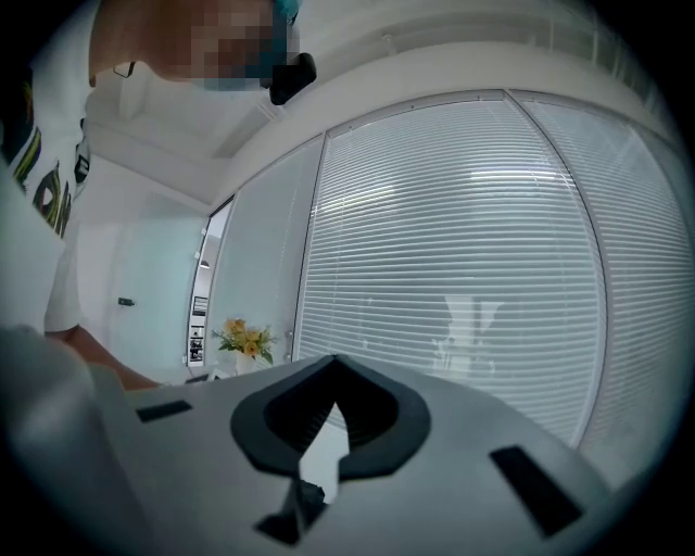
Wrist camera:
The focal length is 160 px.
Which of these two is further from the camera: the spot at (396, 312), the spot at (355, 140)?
The spot at (355, 140)
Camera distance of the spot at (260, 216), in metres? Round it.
0.98 m
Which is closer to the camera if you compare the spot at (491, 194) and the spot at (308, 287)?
The spot at (491, 194)
